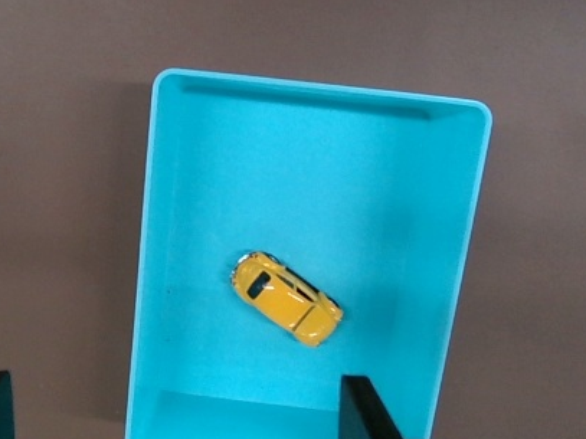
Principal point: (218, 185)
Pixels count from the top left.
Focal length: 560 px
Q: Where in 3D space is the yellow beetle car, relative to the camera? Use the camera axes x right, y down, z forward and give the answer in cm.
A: 6.1, 10.2, 49.3
